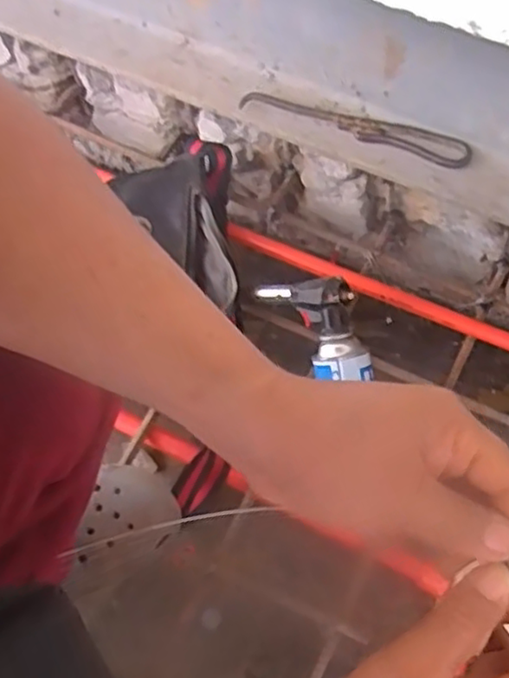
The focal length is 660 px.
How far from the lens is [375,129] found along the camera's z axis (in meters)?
0.763

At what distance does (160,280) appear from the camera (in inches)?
11.84

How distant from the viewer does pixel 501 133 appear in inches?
27.59

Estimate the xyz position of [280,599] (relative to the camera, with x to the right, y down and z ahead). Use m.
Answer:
(0.034, 0.309, 0.759)

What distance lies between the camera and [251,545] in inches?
30.68

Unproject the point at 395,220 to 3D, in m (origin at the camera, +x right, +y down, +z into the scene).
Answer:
(0.199, -0.161, 0.909)

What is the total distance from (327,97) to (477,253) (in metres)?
0.288

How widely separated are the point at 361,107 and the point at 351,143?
0.048m

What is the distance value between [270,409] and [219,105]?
625 mm

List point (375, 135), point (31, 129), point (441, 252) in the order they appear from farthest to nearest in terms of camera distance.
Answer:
point (441, 252) > point (375, 135) > point (31, 129)

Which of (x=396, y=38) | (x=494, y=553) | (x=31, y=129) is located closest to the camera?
(x=494, y=553)

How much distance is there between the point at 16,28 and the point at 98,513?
608mm

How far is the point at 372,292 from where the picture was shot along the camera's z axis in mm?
819

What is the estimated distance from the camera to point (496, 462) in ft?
0.910

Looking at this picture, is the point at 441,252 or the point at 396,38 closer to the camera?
the point at 396,38

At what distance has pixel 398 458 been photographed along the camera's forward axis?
10.37 inches

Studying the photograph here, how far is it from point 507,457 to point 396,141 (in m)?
0.558

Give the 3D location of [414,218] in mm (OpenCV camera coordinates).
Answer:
(221, -162, 890)

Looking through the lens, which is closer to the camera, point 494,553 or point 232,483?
point 494,553

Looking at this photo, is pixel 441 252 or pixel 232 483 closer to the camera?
pixel 232 483

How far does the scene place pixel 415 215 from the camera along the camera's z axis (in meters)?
0.883

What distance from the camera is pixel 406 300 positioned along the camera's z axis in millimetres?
805

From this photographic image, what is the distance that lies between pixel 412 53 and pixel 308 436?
546mm
